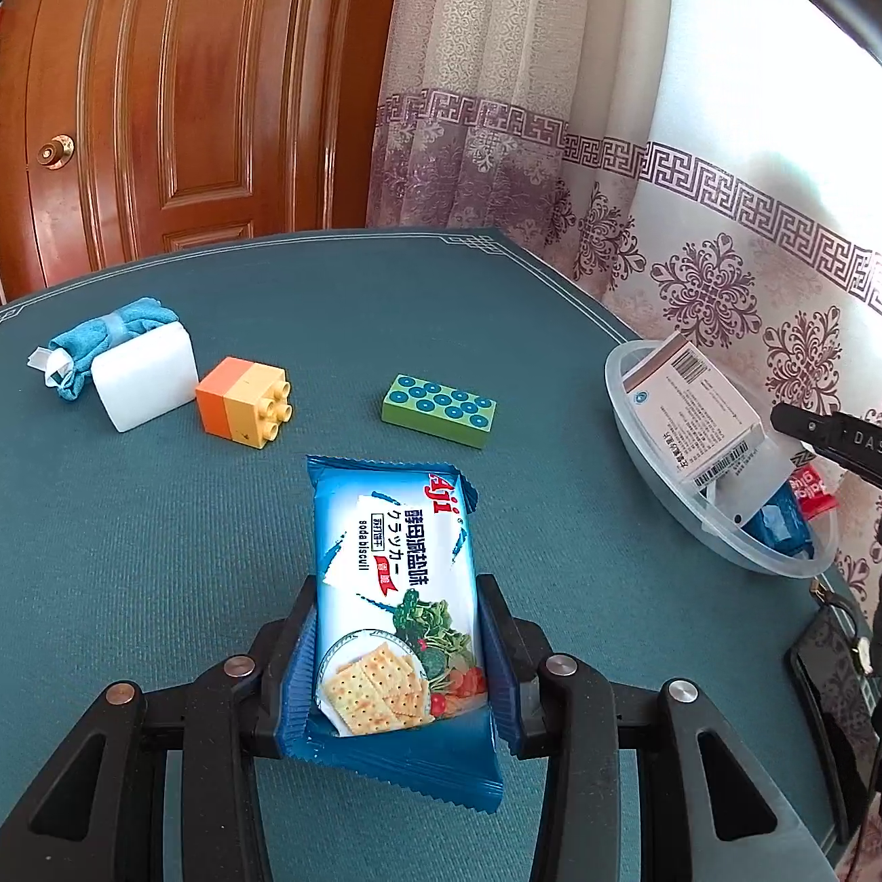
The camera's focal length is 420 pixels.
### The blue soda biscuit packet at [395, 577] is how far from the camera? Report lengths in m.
0.109

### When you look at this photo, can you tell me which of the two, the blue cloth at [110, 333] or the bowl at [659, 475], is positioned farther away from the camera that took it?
blue cloth

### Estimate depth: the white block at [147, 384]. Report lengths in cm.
19.8

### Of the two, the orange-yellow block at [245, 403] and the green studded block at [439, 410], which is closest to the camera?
orange-yellow block

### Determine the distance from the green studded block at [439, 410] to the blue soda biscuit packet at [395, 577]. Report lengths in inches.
5.2

